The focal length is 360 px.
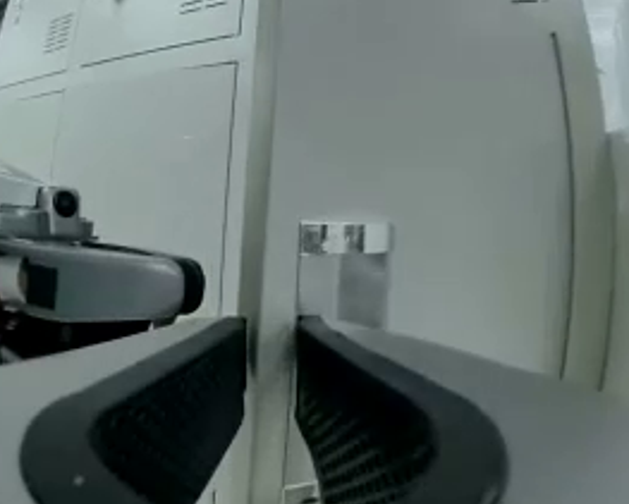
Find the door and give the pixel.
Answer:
(414, 77)

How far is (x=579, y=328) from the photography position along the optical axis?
25.2 cm

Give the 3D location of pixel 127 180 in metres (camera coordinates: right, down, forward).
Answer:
(-0.205, -0.071, 0.363)

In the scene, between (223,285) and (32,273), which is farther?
(223,285)

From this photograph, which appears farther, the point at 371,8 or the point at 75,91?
the point at 75,91

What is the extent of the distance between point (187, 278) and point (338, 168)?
0.081 metres

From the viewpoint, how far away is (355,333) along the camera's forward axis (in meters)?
0.110

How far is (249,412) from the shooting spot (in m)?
0.122

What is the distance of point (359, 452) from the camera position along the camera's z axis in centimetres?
9.1

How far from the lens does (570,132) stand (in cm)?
23.8

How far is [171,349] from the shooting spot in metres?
0.092

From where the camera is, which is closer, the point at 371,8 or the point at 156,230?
the point at 371,8

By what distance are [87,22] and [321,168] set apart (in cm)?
49.7

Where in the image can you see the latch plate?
(343, 242)

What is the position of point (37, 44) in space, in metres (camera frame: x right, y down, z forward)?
(-0.451, -0.310, 0.415)

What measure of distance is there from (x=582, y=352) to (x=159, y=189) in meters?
0.399

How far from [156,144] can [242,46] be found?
139 millimetres

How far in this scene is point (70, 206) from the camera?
0.204 m

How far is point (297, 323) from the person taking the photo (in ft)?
0.386
